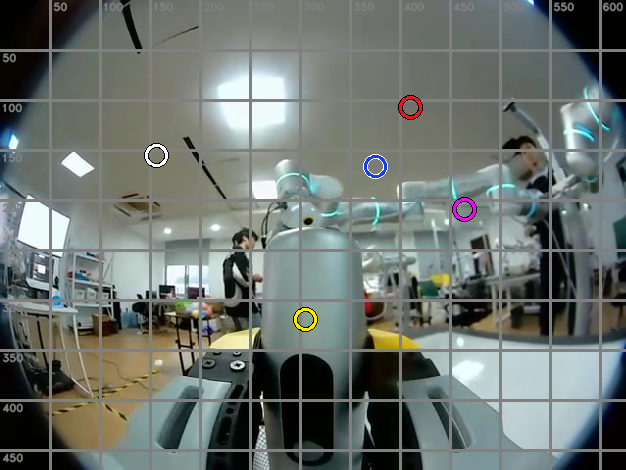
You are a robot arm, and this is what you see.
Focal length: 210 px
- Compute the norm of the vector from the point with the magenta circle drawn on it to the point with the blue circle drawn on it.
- 3.40 m
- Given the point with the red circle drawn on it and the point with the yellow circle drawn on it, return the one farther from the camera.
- the point with the red circle drawn on it
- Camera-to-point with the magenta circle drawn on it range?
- 4.46 m
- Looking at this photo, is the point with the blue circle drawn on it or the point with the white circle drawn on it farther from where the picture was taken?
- the point with the blue circle drawn on it
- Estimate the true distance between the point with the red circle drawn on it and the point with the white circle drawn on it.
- 3.11 m
